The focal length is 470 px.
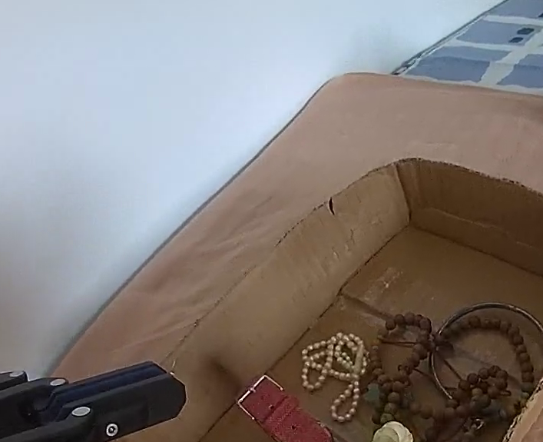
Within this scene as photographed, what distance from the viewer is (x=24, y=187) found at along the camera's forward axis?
0.381 meters

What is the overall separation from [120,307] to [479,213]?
31.7 centimetres

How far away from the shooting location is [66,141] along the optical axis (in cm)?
39.8

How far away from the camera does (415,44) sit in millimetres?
679

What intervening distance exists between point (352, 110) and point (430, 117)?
9.4cm

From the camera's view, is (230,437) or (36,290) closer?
(230,437)

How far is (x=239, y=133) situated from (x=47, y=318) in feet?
0.902

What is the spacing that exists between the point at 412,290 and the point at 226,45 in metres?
0.333

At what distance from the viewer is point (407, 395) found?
23.5 cm

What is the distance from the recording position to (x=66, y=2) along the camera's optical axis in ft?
1.189

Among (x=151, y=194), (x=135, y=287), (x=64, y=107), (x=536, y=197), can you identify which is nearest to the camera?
(x=536, y=197)

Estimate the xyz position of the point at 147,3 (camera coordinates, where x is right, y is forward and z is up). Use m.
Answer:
(-0.126, 0.414, 0.213)

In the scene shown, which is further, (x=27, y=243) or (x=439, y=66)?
(x=439, y=66)

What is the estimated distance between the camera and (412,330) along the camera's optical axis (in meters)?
0.269

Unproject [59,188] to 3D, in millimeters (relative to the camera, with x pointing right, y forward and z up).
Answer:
(-194, 403, 38)

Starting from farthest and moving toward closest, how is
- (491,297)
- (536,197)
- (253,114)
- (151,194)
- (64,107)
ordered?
(253,114)
(151,194)
(64,107)
(491,297)
(536,197)

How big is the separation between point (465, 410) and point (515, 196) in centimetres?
13.0

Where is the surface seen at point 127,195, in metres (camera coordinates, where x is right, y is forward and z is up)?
(-0.142, 0.450, 0.030)

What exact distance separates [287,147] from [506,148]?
23.0cm

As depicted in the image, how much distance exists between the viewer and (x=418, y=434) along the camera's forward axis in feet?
0.711

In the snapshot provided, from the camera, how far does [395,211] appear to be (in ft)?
1.099

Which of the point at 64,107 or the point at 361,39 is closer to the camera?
the point at 64,107

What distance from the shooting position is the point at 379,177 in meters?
0.318
